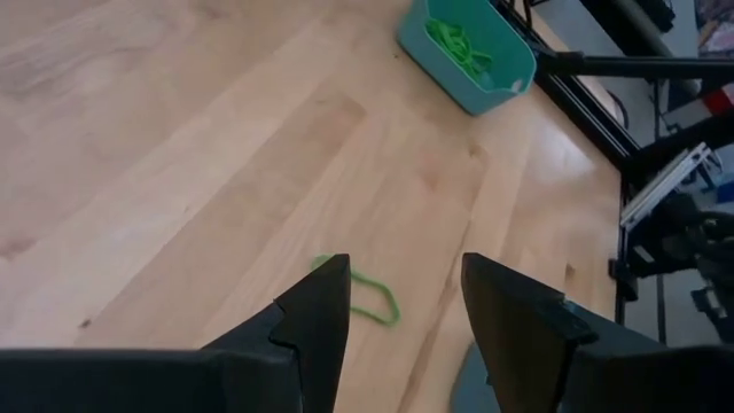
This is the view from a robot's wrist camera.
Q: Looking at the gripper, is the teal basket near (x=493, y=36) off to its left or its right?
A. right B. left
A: A
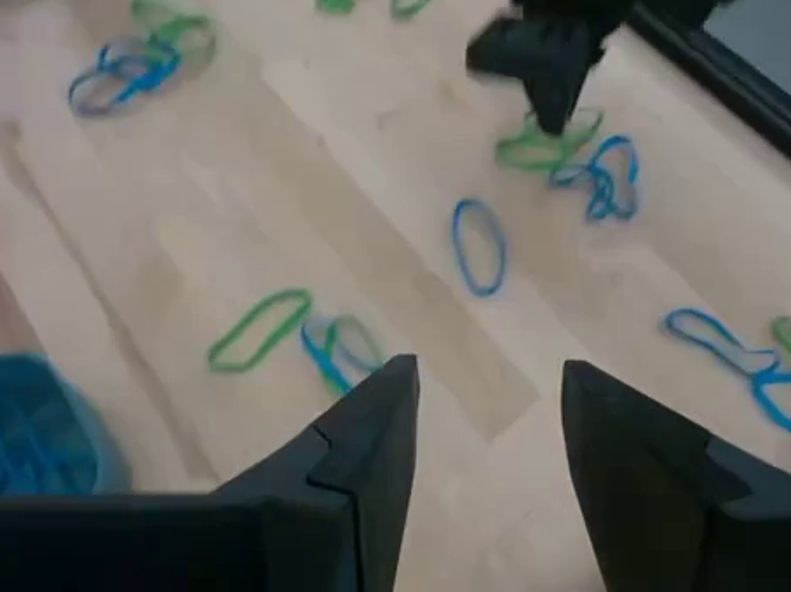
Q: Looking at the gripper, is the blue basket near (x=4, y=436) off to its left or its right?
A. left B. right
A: A
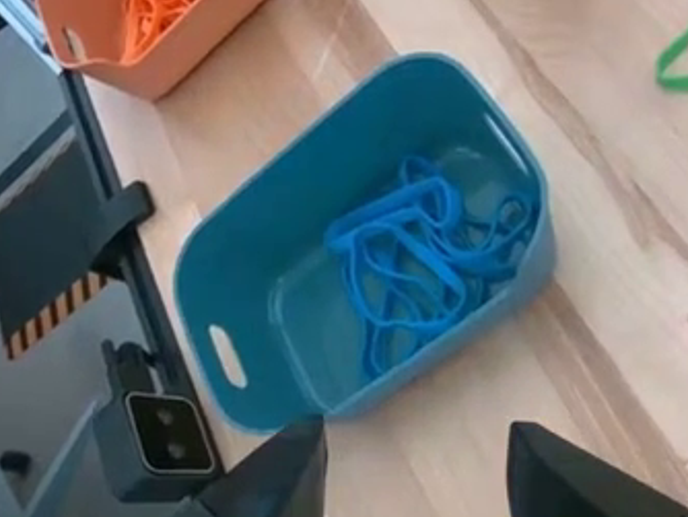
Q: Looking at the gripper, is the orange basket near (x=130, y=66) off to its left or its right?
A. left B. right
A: A
